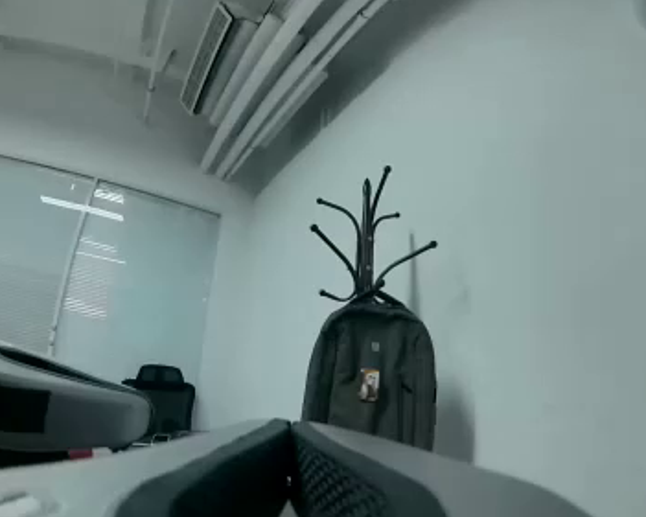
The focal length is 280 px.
Work out how far the backpack located at 370,381 is from the camera's viewpoint. [mm]
about 603 millimeters
depth of the spot at 288,56
[mm]
about 1509 millimeters
What's the range from the camera to the spot at 335,402 in mm?
about 589 millimeters
Who's closer to the camera, the spot at 400,409 or the spot at 249,276?
the spot at 400,409
what depth is the spot at 142,398 at
[mm]
about 122 millimeters
Judging from the image, how far is the backpack located at 370,381 from the spot at 142,398 in mm?
about 565 millimeters
